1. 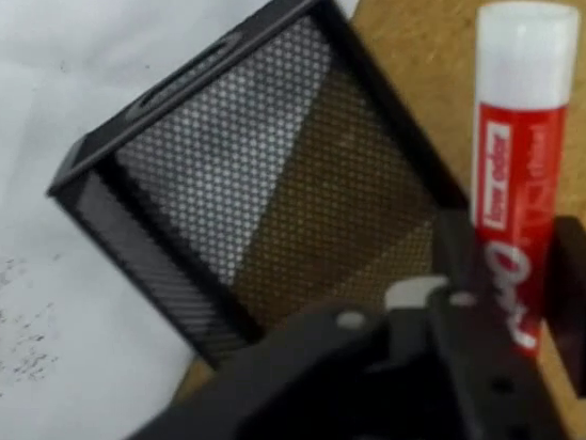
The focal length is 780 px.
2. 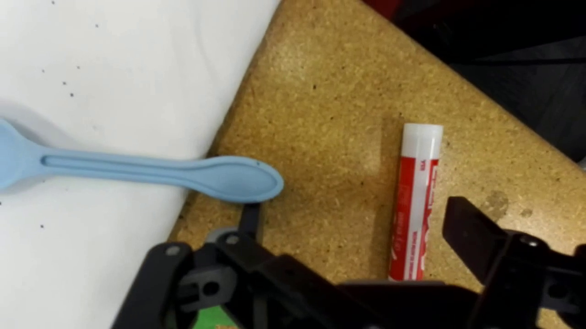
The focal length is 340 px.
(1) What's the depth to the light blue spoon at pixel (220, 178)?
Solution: 14.0 cm
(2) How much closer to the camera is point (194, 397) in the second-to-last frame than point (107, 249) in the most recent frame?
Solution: 3.9 cm
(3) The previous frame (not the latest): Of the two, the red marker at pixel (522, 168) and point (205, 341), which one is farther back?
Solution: point (205, 341)
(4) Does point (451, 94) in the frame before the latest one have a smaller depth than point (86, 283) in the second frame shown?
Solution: no
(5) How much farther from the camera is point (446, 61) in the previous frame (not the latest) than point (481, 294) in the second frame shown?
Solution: 20.1 cm
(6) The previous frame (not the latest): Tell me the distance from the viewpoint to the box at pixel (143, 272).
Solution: 27.6 cm
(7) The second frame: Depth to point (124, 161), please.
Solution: 13.5 cm
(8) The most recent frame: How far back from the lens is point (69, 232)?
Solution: 14.0 cm
